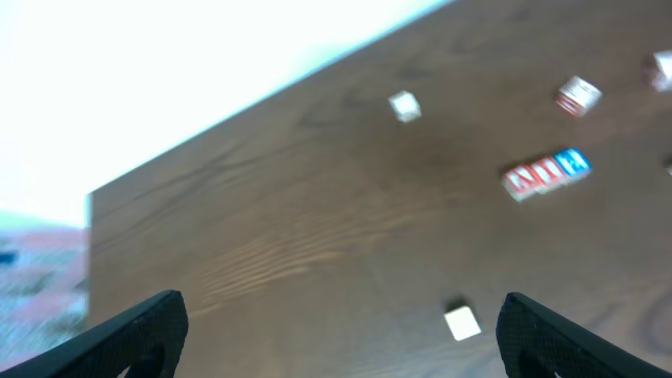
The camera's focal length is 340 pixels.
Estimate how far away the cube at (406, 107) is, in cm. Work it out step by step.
Physical span ≈ 4.9 cm
Endpoints: (398, 92), (412, 119)
Apparent span = sqrt((412 - 398)^2 + (119 - 92)^2) = 30 px
Distance = focal length * physical span / apparent span = 340 * 4.9 / 30 = 55.5 cm
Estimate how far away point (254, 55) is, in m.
0.603
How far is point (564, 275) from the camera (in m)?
0.411
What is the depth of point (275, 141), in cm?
62.8
